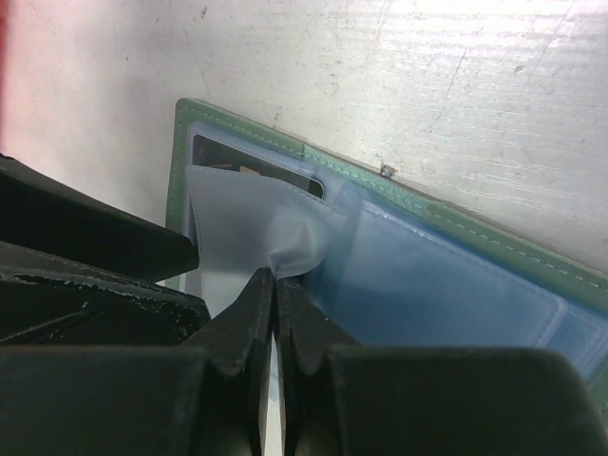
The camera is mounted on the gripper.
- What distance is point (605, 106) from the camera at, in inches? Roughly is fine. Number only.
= 3
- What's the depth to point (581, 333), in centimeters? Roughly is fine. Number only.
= 10
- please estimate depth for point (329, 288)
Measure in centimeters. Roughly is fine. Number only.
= 14
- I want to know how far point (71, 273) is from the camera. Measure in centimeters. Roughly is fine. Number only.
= 10
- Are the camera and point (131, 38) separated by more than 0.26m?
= No
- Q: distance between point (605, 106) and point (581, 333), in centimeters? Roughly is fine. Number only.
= 5
